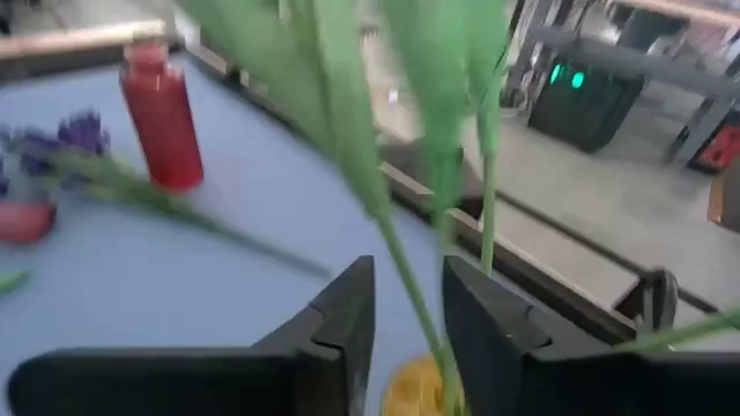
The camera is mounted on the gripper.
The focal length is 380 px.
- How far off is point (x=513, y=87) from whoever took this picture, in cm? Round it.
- 284 cm.
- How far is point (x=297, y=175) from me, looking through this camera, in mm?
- I'd estimate 436 mm.
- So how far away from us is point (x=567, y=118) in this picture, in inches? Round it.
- It's about 97 in away.
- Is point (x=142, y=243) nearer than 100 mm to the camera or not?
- nope
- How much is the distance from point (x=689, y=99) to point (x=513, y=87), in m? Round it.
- Looks like 1.20 m.
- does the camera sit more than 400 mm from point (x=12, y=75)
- yep
